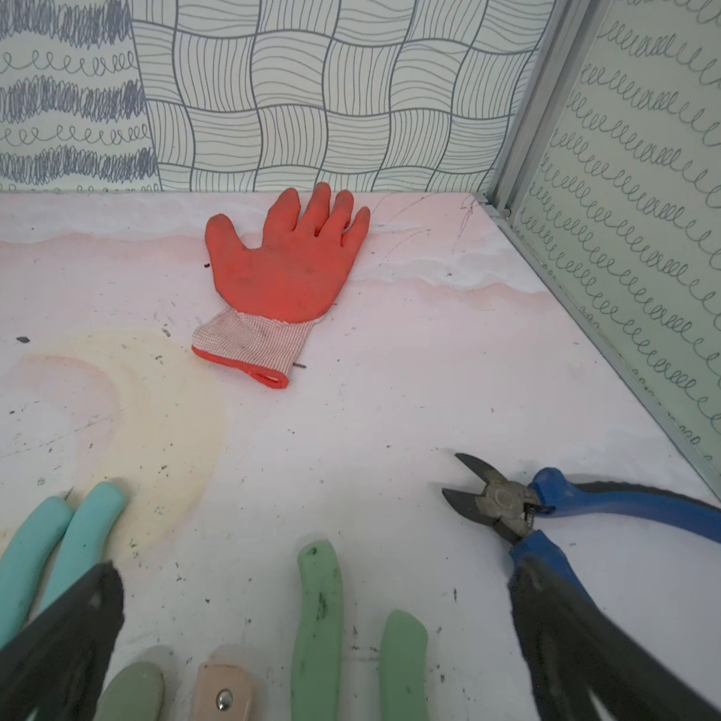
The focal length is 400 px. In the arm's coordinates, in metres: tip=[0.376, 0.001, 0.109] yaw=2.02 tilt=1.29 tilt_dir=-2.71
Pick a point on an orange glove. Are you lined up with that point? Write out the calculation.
Orange glove: at (280, 281)
Going straight down, the gripper lands at: (293, 674)
Error right in the image ≈ -0.019 m
Error up in the image ≈ 0.209 m
Image right, in the arm's axes = (cos(yaw), sin(yaw)) = (cos(2.02), sin(2.02)) = (-0.434, 0.901)
Image up, in the arm's axes = (-sin(yaw), cos(yaw)) = (-0.901, -0.434)
Move = error right · image right + error up · image up = -0.019 · (-0.434, 0.901) + 0.209 · (-0.901, -0.434) = (-0.180, -0.108) m
New position = tip + move = (0.376, 0.001) + (-0.180, -0.108) = (0.196, -0.107) m
Distance to move = √((-0.180)² + (-0.108)²) = 0.210 m
Lined up (within 0.02 m)? 0.210 ≥ 0.02, so no
